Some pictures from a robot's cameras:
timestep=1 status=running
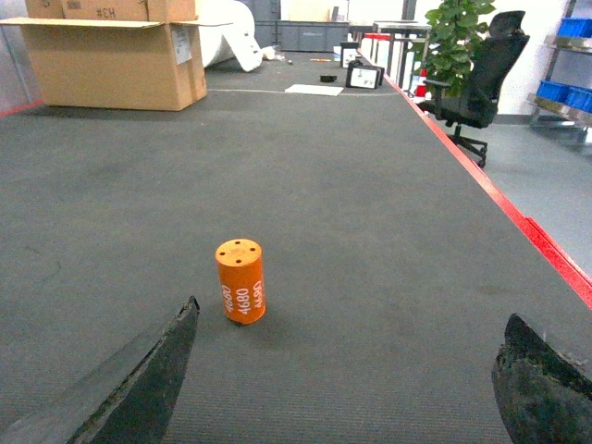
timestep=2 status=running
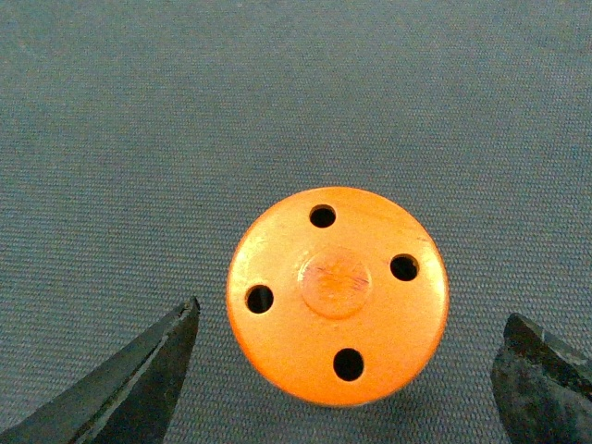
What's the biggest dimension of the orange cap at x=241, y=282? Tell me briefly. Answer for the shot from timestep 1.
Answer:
I make the orange cap at x=241, y=282 about 9.0 cm.
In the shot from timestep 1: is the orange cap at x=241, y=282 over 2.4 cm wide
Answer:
yes
